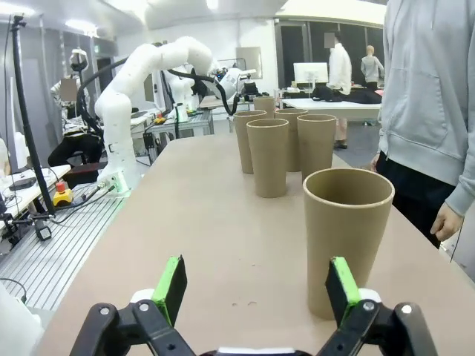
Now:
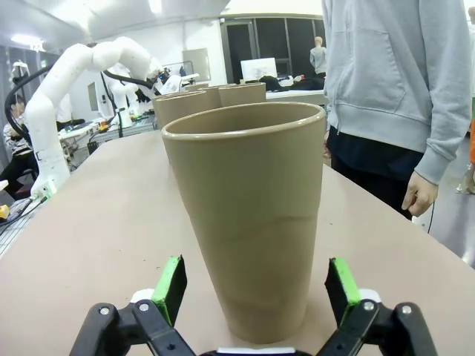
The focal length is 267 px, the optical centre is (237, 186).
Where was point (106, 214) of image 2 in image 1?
[194, 214]
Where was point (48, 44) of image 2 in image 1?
[102, 30]
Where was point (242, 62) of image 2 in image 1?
[295, 64]
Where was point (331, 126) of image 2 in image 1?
[381, 151]
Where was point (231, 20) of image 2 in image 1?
[286, 21]
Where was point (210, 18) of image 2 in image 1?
[265, 17]
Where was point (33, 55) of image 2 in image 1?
[87, 40]
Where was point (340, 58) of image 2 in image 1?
[395, 93]
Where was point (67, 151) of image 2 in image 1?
hidden
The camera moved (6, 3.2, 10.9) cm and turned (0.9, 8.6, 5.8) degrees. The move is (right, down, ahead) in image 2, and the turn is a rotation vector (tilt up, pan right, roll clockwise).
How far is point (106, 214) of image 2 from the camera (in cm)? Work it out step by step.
Match in image 1: (194, 214)
Lens distortion: too large to triangulate
Estimated depth ≈ 41.6 cm
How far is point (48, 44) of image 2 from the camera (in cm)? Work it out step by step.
Match in image 1: (102, 30)
Lens distortion: too large to triangulate
Estimated depth ≈ 389.1 cm
